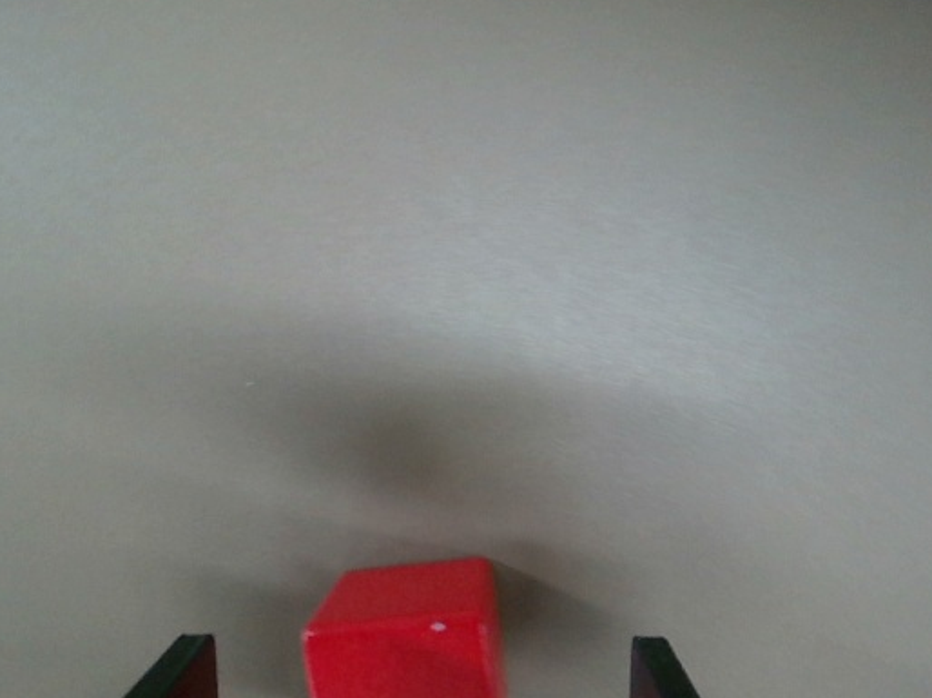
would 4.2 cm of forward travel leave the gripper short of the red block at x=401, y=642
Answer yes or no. No.
